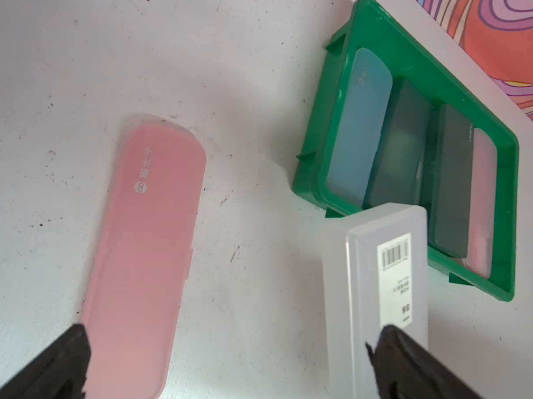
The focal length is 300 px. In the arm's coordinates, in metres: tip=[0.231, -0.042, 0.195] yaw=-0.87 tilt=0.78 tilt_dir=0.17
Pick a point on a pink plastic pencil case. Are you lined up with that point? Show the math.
Pink plastic pencil case: at (142, 262)
Spot straight below the gripper: (139, 277)
Error right in the image: about 0.001 m
Error up in the image: about 0.011 m
Image right, in the arm's axes = (cos(yaw), sin(yaw)) = (cos(-0.87), sin(-0.87)) = (0.645, -0.764)
Image up, in the arm's axes = (-sin(yaw), cos(yaw)) = (0.764, 0.645)
Move = error right * image right + error up * image up = 0.001 * (0.645, -0.764) + 0.011 * (0.764, 0.645) = (0.009, 0.006) m
Target = tip + move = (0.231, -0.042) + (0.009, 0.006) = (0.240, -0.036) m
Distance to move = sqrt(0.009^2 + 0.006^2) = 0.011 m
Lined up (within 0.02 m)? 0.011 < 0.02, so yes
